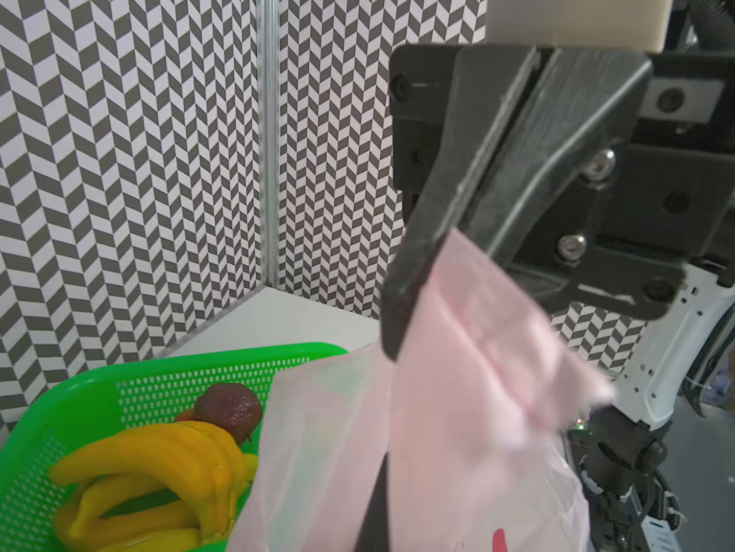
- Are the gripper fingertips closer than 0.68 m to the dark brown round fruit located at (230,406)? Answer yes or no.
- Yes
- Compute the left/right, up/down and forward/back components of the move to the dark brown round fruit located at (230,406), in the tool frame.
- Left: 0.209 m / down: 0.255 m / forward: 0.265 m
